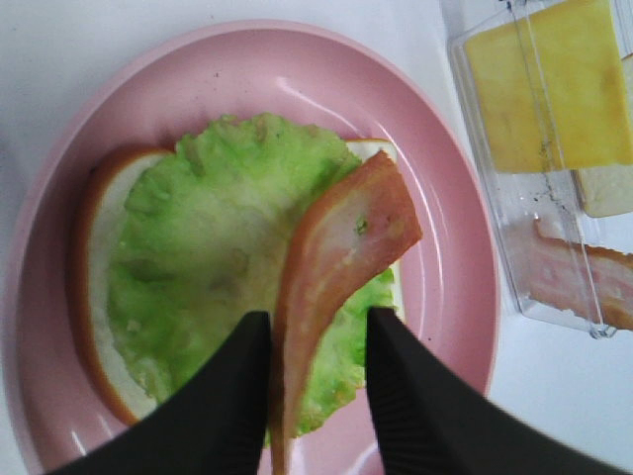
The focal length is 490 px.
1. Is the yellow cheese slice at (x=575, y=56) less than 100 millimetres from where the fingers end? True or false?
false
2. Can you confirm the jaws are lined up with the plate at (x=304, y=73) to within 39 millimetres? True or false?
false
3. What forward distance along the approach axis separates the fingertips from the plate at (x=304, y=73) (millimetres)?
108 millimetres
